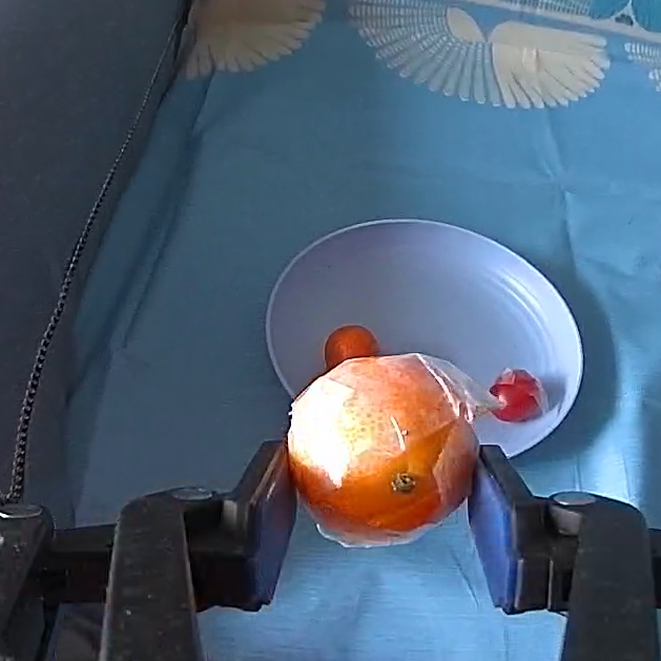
The orange located at 383,450 measures 0.032m across.
Measured in 3D, the distance from the plate located at 435,288 to the orange located at 383,450 is 0.380m.
